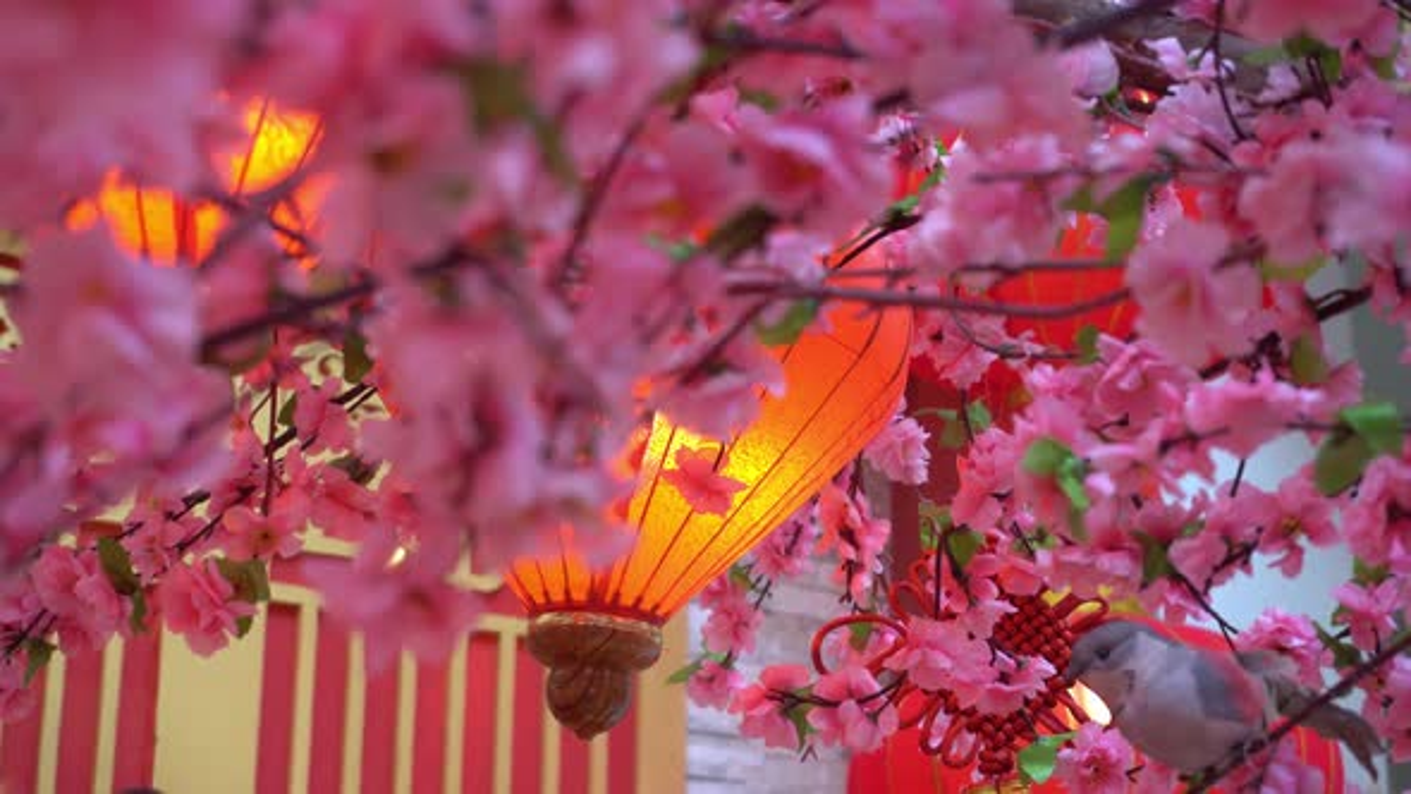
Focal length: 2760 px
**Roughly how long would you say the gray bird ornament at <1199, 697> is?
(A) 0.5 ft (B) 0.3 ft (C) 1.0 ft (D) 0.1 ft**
(A) 0.5 ft

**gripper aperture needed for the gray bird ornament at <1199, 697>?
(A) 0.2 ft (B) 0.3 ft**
(A) 0.2 ft

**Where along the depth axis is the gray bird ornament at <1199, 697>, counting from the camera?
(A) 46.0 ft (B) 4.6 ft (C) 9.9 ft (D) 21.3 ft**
(B) 4.6 ft

